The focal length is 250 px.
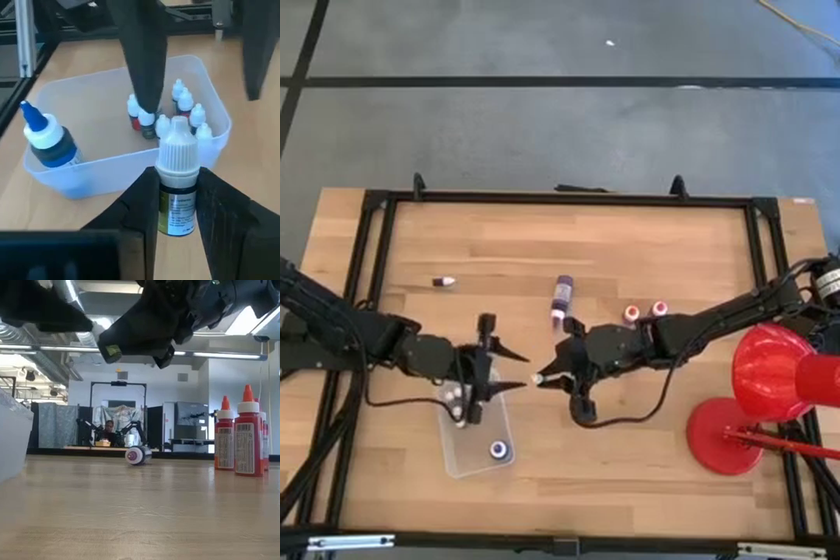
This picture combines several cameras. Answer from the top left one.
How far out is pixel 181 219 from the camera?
0.317ft

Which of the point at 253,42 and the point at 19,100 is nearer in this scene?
the point at 253,42

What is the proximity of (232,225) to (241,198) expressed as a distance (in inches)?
0.49

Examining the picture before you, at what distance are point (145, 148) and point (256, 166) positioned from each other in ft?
0.406

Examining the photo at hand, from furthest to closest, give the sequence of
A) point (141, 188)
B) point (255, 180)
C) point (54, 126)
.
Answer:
1. point (255, 180)
2. point (54, 126)
3. point (141, 188)

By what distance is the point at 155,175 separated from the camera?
0.312 ft

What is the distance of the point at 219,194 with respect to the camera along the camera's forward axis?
0.077 meters

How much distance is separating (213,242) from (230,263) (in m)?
0.013

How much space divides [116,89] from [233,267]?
27.7cm

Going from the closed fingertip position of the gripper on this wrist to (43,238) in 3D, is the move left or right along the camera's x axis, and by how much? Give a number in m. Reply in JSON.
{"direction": "left", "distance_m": 0.031}

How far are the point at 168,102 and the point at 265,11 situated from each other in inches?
9.61

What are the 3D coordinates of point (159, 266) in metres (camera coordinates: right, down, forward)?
(0.017, 0.108, 0.215)

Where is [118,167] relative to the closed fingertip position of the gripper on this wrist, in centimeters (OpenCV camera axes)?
(-3.6, 0.7, 12.0)

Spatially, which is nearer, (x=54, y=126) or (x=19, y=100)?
(x=54, y=126)

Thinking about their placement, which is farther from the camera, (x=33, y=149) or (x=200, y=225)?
(x=33, y=149)

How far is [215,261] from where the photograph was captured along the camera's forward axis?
79 millimetres

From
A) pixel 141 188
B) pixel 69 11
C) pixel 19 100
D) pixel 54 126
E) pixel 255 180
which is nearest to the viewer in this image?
pixel 141 188

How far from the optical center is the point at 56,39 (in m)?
0.483

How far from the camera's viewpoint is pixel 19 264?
36 millimetres

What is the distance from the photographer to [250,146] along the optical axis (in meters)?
0.274

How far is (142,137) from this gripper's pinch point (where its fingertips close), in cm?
19.9

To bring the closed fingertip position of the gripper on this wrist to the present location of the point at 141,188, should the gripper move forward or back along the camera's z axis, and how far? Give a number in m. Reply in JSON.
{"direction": "back", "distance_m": 0.026}

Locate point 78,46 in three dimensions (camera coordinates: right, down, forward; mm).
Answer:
(-114, -173, 471)

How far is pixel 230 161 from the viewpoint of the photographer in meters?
0.266

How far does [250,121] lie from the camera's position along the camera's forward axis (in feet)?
0.971

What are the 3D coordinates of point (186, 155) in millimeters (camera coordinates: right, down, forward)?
(17, 5, 90)
